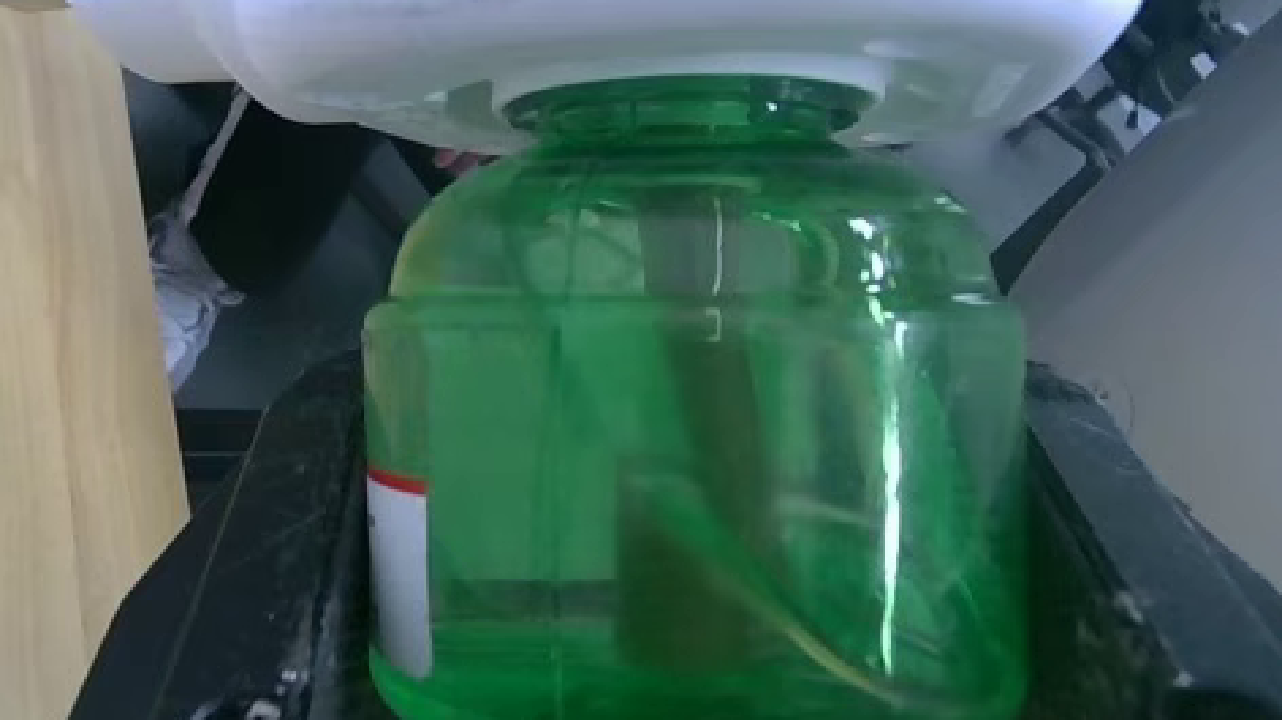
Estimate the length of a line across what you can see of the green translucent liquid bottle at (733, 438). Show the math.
Actual size ≈ 4.1 cm
Edge pixels: (371, 441), (1020, 436)
Apparent size = √((1020 − 371)² + (441 − 436)²) = 649 px
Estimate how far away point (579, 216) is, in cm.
6.3
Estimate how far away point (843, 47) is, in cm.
6.1
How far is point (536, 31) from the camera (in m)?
0.058
